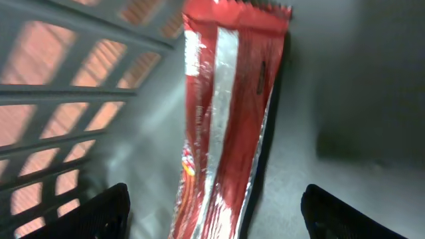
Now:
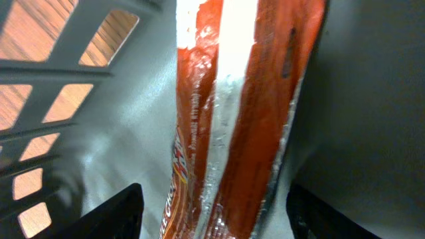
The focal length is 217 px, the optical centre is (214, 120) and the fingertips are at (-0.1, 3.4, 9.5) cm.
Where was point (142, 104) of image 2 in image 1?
[158, 117]
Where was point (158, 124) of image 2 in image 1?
[170, 132]
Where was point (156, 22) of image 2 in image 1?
[170, 57]
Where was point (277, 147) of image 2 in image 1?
[257, 141]
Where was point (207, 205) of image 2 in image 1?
[209, 187]
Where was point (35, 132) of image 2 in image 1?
[81, 138]
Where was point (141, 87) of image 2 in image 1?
[157, 104]
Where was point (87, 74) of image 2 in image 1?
[122, 94]
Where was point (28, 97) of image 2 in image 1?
[82, 111]
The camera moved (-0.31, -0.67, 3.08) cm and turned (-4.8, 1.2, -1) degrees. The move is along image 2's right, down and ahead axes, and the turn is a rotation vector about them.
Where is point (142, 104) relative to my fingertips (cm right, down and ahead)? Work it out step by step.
Same point in image 1: (158, 117)
Lens distortion: small
Without the rotation = (158, 117) rotated by (4.8, -1.2, 1) degrees = (153, 98)
Shift in x = 153 - 142 = 11 px
Pixels from centre = 153 - 214 = -61 px
Depth = (focal length * move right - pixels from centre * move ahead) / shift = (217 * (-0.31) - (-61) * 3.08) / 11 = (-67.27 - (-187.88)) / 11 = 120.61 / 11 = 11.0 cm
Right of the camera = (x - centre x) * depth / focal length = (142 - 214) * 11.0 / 217 = -3.6 cm
Down from the camera = (y - centre y) * depth / focal length = (104 - 120) * 11.0 / 217 = -0.8 cm
From the fingertips = (right, down, depth) - fingertips = (-3.6, -0.8, 11.0) - (-0.1, 3.4, 9.5) = (-3.5, -4.2, 1.5) cm
Between the fingers? no
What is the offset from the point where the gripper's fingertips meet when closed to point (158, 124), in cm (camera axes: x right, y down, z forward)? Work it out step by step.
Same point in image 1: (170, 132)
Lens distortion: small
Without the rotation = (170, 132) rotated by (4.8, -1.2, 1) degrees = (165, 113)
Shift in y = 113 - 124 = -11 px
Pixels from centre = 113 - 120 = -7 px
Depth = (focal length * move down - pixels from centre * move ahead) / shift = (217 * (-0.67) - (-7) * 3.08) / (-11) = (-145.39 - (-21.56)) / (-11) = -123.83 / (-11) = 11.3 cm
Right of the camera = (x - centre x) * depth / focal length = (158 - 214) * 11.3 / 217 = -2.9 cm
Down from the camera = (y - centre y) * depth / focal length = (124 - 120) * 11.3 / 217 = 0.2 cm
From the fingertips = (right, down, depth) - fingertips = (-2.9, 0.2, 11.3) - (-0.1, 3.4, 9.5) = (-2.8, -3.2, 1.8) cm
Between the fingers? no
